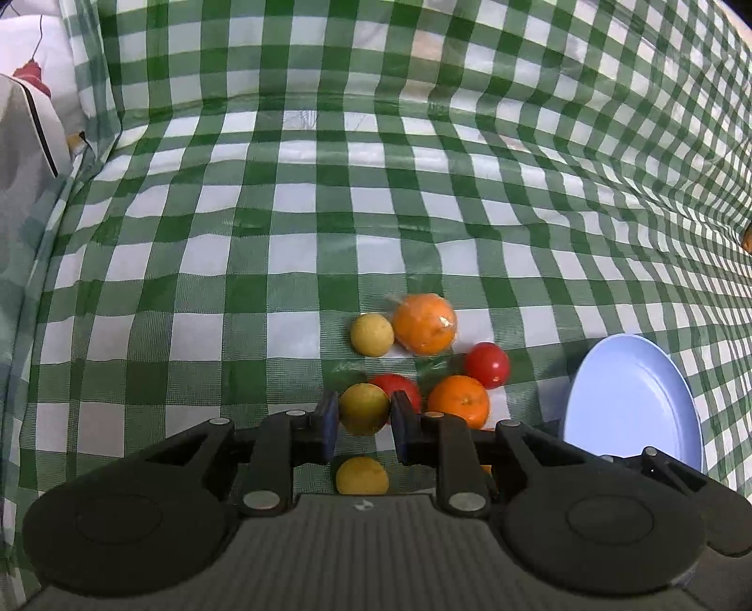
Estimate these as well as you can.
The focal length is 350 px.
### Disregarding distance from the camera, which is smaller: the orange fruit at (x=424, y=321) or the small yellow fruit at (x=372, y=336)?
The small yellow fruit.

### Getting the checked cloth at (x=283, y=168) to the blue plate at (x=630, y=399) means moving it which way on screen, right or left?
Right.

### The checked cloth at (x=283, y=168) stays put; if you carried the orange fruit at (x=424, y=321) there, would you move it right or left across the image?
Left.

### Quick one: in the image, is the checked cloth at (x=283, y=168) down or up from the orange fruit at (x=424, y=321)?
Up.

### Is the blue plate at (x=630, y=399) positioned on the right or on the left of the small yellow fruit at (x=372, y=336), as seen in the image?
Right.

